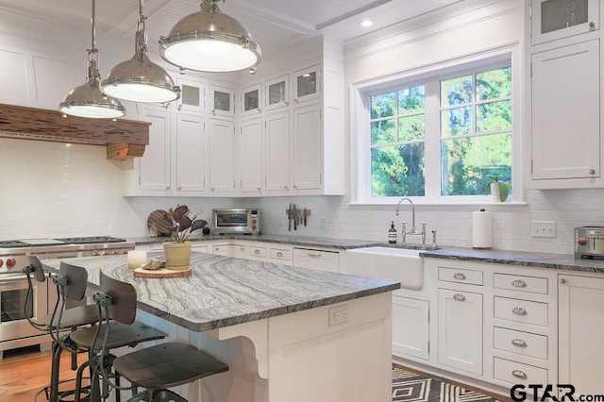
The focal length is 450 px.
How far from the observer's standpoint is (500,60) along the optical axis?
12.0 ft

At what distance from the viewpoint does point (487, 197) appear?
3.72 meters

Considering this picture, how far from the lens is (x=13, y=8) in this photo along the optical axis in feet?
12.8

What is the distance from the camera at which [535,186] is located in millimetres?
3072

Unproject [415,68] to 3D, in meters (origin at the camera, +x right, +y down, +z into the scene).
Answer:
(1.04, -1.21, 4.09)

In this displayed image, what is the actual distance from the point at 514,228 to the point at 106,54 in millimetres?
4099

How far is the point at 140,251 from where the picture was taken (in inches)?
103

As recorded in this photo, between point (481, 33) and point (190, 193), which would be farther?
point (190, 193)

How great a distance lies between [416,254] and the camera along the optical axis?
356cm

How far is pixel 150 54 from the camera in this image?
16.4 ft

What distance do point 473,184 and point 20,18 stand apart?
167 inches

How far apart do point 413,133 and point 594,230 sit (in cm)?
189

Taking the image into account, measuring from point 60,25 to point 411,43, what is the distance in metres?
3.26

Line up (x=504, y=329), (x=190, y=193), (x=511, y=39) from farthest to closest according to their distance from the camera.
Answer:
(x=190, y=193) > (x=511, y=39) > (x=504, y=329)

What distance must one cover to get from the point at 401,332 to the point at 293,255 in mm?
1351

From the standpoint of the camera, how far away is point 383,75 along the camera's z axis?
435 centimetres

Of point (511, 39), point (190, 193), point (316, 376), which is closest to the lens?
point (316, 376)

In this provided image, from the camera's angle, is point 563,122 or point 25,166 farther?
point 25,166

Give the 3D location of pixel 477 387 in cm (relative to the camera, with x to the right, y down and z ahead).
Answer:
(121, 129, 310)

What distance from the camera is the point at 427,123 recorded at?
4172mm

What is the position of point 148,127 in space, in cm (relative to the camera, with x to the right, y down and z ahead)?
(-161, -77, 471)

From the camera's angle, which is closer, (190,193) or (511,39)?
(511,39)

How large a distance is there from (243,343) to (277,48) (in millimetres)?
3881
